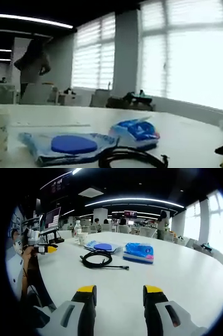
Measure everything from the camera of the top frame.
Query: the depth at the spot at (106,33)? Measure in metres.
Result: Approximately 4.214 m.
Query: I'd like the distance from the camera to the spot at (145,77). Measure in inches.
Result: Depth: 121.4 in.
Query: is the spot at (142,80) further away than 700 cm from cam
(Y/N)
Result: N
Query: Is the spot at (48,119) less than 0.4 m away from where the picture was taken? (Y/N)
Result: N
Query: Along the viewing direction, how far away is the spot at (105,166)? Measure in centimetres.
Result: Roughly 27.6 cm.
